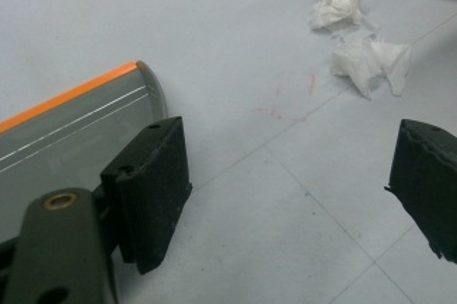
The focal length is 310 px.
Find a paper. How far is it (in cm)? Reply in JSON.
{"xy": [367, 59], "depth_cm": 20.1}
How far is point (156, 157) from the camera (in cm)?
8.2
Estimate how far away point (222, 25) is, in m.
0.250
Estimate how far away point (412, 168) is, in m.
0.095
